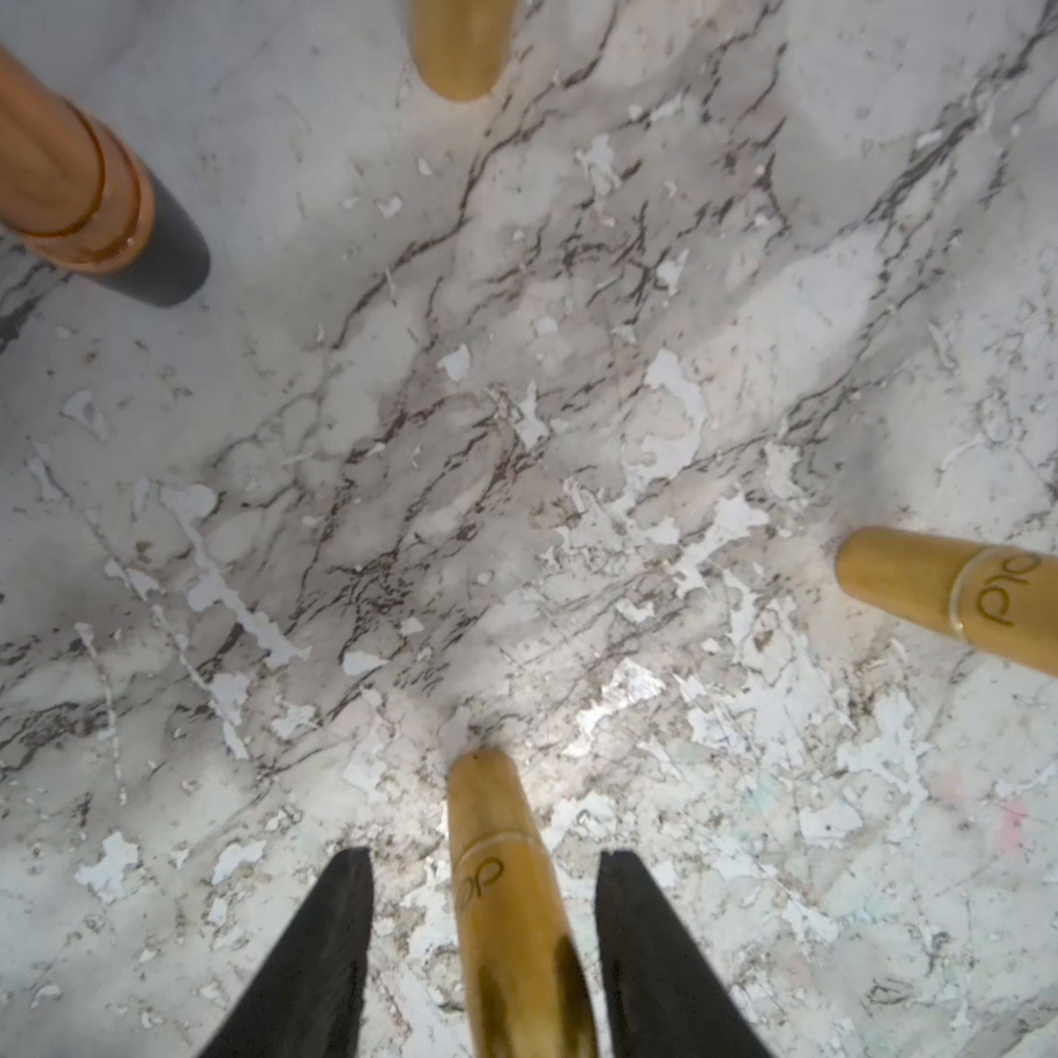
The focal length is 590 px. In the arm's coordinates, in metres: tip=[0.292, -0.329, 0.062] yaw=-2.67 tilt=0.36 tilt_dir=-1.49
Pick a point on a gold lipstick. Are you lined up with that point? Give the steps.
Gold lipstick: at (510, 915)
Where the gripper would land: (464, 797)
Offset right in the image ≈ 0.004 m
Offset up in the image ≈ -0.005 m
Image right, in the arm's axes = (cos(yaw), sin(yaw)) = (cos(-2.67), sin(-2.67)) = (-0.891, -0.454)
Image up, in the arm's axes = (-sin(yaw), cos(yaw)) = (0.454, -0.891)
Move = offset right × image right + offset up × image up = 0.004 × (-0.891, -0.454) + (-0.005) × (0.454, -0.891) = (-0.006, 0.003) m
New position = tip + move = (0.292, -0.329) + (-0.006, 0.003) = (0.286, -0.326) m
Length of the move = √((-0.006)² + 0.003²) = 0.007 m
Lined up (within 0.02 m)? 0.007 < 0.02, so yes
